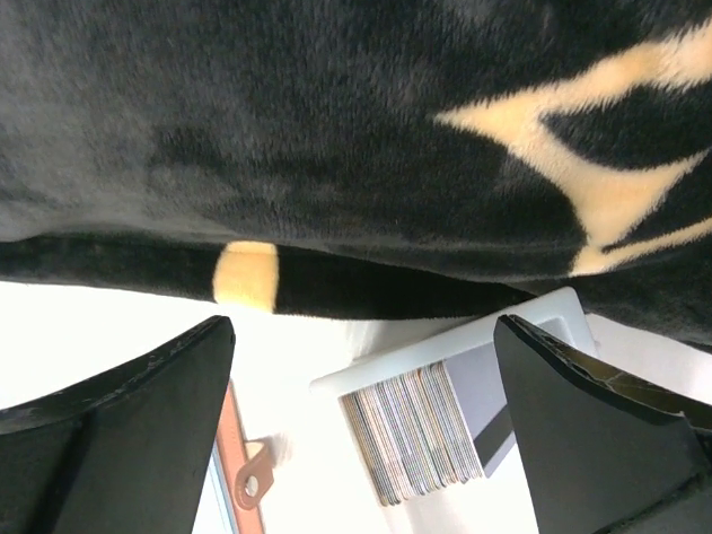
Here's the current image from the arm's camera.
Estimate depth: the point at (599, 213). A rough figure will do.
About 14cm
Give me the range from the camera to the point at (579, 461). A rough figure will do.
About 9cm
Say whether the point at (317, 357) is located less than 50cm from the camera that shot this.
Yes
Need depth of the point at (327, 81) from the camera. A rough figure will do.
About 12cm
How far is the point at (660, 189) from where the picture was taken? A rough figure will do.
About 14cm
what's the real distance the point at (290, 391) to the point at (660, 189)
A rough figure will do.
About 22cm
